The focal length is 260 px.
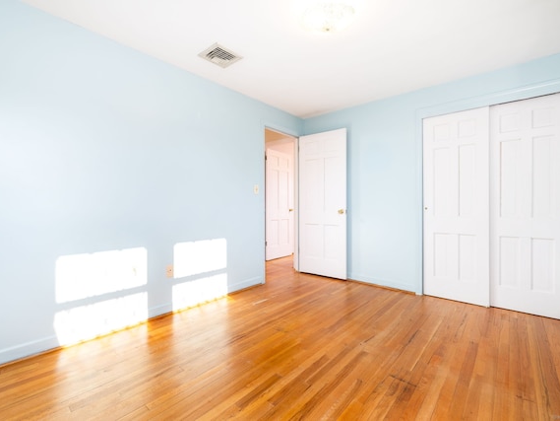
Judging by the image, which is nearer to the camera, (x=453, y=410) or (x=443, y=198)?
(x=453, y=410)

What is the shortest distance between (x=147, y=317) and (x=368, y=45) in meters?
3.31

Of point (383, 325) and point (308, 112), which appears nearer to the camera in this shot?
point (383, 325)

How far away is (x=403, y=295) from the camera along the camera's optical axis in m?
3.22

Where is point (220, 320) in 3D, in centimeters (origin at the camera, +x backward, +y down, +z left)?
(-258, 107, 57)

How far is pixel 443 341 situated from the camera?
6.92 ft

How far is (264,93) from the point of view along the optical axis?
345 centimetres

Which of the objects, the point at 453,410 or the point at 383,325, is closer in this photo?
the point at 453,410

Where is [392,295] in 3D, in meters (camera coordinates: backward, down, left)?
(-3.23, 1.05, -1.40)

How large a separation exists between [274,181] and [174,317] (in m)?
3.55

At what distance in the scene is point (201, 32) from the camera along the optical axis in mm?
2251

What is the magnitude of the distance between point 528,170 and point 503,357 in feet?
6.16

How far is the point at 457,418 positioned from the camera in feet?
4.40

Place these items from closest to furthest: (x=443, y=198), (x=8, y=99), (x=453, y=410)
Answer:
(x=453, y=410)
(x=8, y=99)
(x=443, y=198)

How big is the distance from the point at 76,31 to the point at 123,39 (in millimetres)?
330

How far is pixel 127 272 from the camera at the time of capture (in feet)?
8.17

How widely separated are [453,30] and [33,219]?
11.8 feet

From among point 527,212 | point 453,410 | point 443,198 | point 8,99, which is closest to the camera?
point 453,410

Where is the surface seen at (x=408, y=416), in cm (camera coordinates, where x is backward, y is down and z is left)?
(-136, 108, -68)

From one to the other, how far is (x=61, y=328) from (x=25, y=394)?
1.95 ft

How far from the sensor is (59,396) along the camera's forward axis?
1.59 meters

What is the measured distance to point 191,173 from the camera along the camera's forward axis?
296 cm

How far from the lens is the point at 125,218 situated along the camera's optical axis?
8.09 feet
